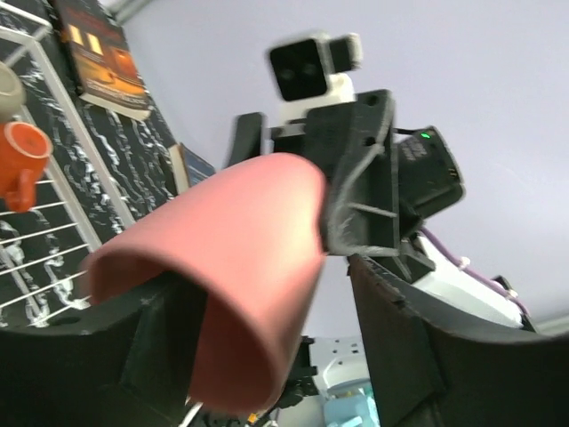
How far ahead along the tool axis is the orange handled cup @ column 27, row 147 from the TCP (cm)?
around 16.2cm
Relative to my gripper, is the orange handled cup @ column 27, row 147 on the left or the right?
left
